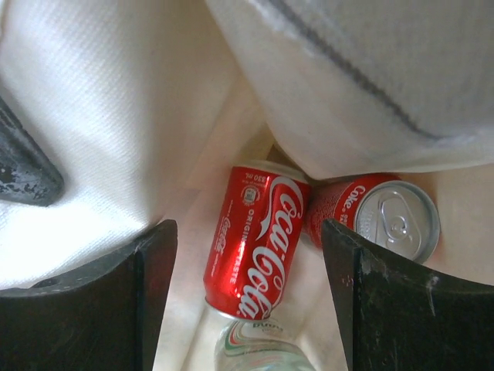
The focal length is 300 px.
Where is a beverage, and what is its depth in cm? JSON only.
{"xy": [248, 347], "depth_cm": 19.3}
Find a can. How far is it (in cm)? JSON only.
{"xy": [266, 197], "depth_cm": 21.2}
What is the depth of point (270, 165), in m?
0.215
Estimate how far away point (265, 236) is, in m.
0.214
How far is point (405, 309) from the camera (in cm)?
6.9
